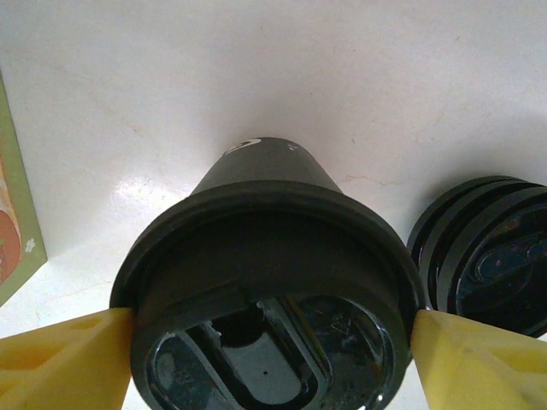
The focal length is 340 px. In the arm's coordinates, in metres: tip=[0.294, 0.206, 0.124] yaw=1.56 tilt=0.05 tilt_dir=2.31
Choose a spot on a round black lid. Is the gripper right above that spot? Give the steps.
Round black lid: pixel (268, 289)
Going straight down, the gripper lands at: (276, 325)
Gap right in the image ≈ -0.002 m
Gap up in the image ≈ 0.024 m
Image right, in the arm's axes = (cos(yaw), sin(yaw)) = (cos(1.56), sin(1.56)) = (0.011, 1.000)
Image up, in the arm's axes = (-sin(yaw), cos(yaw)) = (-1.000, 0.011)
Move = gap right · image right + gap up · image up = -0.002 · (0.011, 1.000) + 0.024 · (-1.000, 0.011) = (-0.024, -0.002) m
Goal = tip + move = (0.294, 0.206) + (-0.024, -0.002) = (0.270, 0.204) m
Length of the move = √((-0.024)² + (-0.002)²) = 0.024 m
Lined up (within 0.02 m)? 0.024 ≥ 0.02, so no
